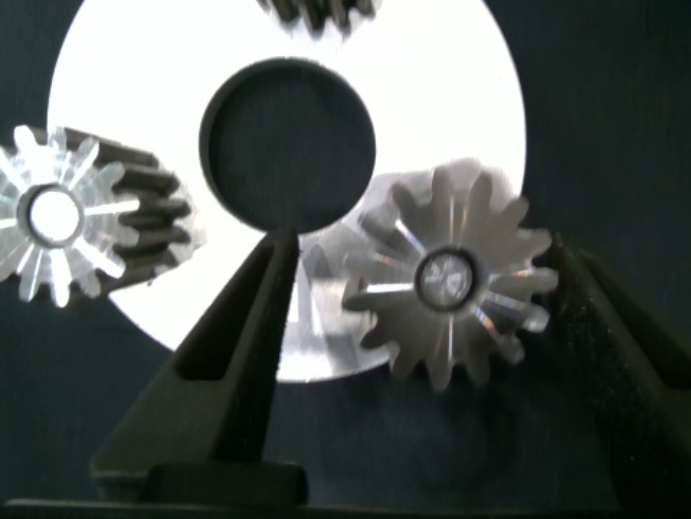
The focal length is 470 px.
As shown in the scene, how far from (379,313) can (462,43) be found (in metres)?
0.08

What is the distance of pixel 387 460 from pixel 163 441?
0.339ft

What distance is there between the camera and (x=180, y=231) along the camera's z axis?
13.6 cm

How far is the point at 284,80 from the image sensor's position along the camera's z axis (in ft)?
0.47

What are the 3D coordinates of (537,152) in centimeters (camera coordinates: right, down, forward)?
(6.1, -3.4, 14.2)

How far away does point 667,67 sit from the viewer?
0.14 meters

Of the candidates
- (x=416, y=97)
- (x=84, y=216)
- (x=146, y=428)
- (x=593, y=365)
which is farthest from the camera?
(x=416, y=97)

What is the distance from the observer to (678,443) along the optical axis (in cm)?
6.6

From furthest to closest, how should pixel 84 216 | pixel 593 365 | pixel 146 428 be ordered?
pixel 84 216
pixel 593 365
pixel 146 428

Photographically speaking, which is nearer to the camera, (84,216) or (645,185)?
(84,216)

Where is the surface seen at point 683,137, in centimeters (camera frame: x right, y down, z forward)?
(10.9, -3.9, 14.0)

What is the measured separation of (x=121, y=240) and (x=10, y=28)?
0.276 feet

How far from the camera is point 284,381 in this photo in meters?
0.15

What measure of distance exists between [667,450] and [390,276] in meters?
0.06

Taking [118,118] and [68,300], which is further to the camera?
[118,118]

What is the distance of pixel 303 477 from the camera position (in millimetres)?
65

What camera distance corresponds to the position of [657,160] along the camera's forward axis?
142mm

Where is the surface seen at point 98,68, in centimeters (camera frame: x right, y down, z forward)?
(-7.0, -5.4, 13.8)

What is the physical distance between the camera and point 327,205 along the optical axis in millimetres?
146

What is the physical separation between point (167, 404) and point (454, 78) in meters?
0.11

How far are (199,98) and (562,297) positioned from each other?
11.4cm

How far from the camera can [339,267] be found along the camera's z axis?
139 mm
